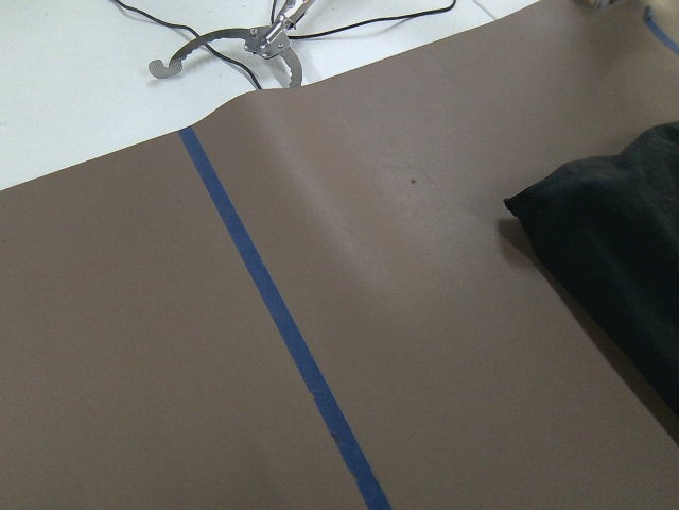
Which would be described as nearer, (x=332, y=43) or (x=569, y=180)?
(x=569, y=180)

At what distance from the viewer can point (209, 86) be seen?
52.4cm

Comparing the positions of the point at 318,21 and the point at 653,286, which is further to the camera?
the point at 318,21

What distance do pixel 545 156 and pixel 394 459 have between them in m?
0.23

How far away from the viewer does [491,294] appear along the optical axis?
0.29m

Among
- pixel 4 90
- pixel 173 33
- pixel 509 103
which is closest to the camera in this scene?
pixel 509 103

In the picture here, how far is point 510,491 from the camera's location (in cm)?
23.8

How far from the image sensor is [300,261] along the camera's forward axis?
300 mm

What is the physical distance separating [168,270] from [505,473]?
0.21 metres

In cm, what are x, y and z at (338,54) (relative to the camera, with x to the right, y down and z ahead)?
(-0.1, -23.0, 55.9)

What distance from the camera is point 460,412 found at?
0.26m

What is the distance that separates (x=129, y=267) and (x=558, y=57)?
36.3 centimetres

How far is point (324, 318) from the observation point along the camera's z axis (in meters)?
0.28

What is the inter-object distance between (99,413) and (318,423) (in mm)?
113

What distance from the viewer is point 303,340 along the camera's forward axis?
27.5 cm

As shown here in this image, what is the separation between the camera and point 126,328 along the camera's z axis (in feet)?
0.91

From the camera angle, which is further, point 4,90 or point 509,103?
point 4,90

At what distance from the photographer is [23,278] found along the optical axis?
0.951 ft

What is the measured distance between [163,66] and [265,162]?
262 mm

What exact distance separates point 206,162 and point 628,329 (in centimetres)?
28.2

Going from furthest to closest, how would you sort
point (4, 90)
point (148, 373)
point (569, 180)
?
point (4, 90)
point (569, 180)
point (148, 373)

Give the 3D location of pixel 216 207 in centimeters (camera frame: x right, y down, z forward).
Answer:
(-7.9, -3.2, 31.9)

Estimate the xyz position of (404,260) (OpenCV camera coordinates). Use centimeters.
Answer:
(4.0, 0.2, 30.3)
